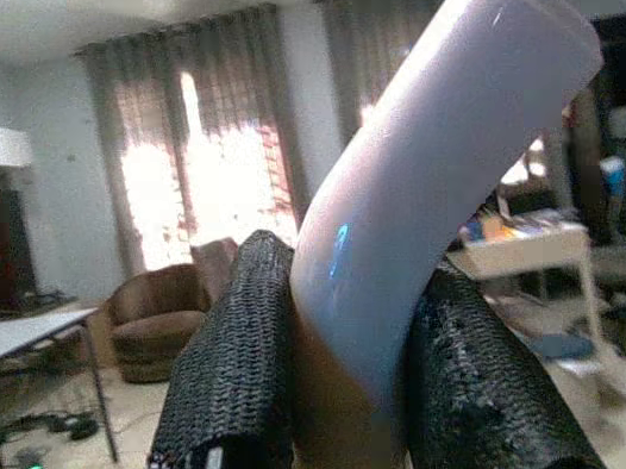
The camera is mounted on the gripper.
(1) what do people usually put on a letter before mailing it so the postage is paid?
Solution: a stamp
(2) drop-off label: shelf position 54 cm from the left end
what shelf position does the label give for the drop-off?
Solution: the label says 54 cm from the left end.
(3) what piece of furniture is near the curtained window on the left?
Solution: a brown armchair
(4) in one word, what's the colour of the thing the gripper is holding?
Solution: white
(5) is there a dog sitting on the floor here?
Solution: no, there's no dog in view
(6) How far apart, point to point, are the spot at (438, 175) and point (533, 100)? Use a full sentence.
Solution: distance from the spot at (438, 175) to point (533, 100) is roughly 2.1 cm
